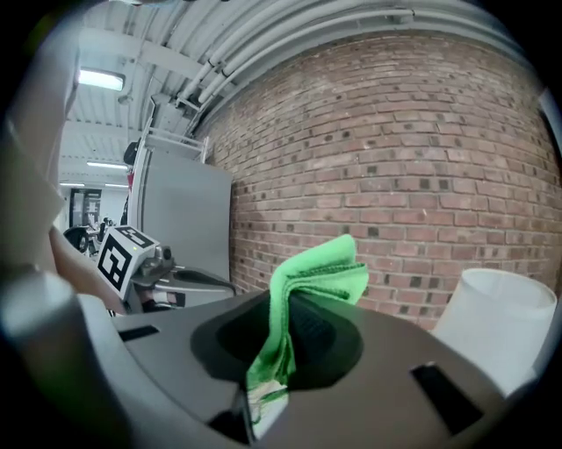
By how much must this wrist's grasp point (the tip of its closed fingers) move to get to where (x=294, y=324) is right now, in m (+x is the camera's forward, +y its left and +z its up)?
(-0.016, -0.017, -0.025)

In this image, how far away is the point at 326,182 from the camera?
54.8cm

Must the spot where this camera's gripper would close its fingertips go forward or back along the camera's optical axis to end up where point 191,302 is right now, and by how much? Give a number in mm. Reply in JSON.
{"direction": "forward", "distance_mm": 27}

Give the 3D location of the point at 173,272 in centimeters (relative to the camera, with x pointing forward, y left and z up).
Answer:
(16.1, 16.6, -7.2)

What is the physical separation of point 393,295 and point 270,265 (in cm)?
60.1

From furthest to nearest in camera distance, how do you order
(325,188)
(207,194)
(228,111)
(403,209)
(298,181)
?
1. (228,111)
2. (207,194)
3. (298,181)
4. (325,188)
5. (403,209)

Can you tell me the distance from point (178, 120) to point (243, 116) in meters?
1.331

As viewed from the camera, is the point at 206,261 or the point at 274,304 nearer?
the point at 274,304

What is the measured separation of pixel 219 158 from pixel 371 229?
4.186 feet

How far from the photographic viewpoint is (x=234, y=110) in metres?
1.015

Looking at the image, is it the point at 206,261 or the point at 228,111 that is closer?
the point at 206,261

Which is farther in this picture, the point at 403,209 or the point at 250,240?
the point at 250,240

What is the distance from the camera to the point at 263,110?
77.4 cm

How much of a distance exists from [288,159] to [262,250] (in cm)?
53.0

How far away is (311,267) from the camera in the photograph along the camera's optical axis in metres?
0.102

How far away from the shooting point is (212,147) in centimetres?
118.6

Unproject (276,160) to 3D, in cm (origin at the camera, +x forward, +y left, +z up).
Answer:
(70.4, 3.6, 36.4)

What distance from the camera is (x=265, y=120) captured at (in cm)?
76.0

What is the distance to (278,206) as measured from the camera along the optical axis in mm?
693

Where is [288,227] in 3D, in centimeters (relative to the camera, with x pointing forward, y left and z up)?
(65.9, -3.0, -1.2)

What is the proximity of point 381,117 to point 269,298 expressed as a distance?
74.0 cm

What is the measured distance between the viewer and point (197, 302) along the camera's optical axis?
0.448 feet

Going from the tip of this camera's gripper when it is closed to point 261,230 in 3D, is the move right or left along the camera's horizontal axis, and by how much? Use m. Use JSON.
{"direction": "left", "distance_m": 0.118}

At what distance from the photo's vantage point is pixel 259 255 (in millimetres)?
775

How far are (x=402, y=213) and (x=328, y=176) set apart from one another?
1.079 ft

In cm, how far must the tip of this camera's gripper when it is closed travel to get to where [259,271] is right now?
72.1

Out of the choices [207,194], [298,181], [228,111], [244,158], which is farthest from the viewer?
[228,111]
